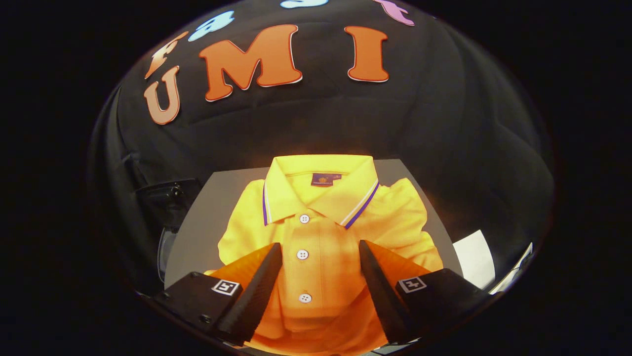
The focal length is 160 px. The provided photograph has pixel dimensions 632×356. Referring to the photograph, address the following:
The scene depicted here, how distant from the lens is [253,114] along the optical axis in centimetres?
49.6

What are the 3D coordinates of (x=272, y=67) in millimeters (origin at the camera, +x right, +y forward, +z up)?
(-153, 366, 427)

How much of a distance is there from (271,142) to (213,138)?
26.5 cm

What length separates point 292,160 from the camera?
216 millimetres

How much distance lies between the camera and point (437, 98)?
415 millimetres

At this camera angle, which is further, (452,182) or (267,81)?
(452,182)

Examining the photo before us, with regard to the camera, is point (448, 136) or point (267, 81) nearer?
point (267, 81)

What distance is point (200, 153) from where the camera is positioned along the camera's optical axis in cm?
58.2

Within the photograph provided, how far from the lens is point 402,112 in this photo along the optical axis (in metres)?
0.487

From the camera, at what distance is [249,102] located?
456mm

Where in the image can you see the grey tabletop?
[207,222]

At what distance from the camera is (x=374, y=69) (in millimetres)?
361

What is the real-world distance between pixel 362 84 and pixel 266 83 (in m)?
0.309

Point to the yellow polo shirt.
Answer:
[316,232]

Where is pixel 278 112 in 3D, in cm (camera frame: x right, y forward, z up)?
(-14.5, 49.6, 28.6)

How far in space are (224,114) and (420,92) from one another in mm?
734

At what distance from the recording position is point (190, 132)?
1.638 feet

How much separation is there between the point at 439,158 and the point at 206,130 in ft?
3.500
